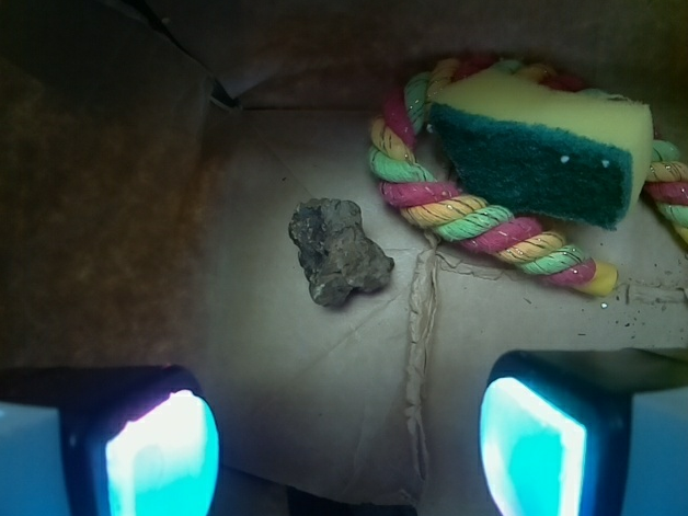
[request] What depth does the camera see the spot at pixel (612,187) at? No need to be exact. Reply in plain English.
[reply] It's roughly 4 inches from the lens.
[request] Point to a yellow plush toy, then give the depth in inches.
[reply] I don't see the yellow plush toy anywhere in the frame.
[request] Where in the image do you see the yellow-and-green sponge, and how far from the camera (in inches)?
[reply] (543,146), 4 inches
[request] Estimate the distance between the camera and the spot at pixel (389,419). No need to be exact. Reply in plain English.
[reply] I'd say 5 inches.
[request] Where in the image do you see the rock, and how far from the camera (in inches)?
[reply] (339,252), 5 inches
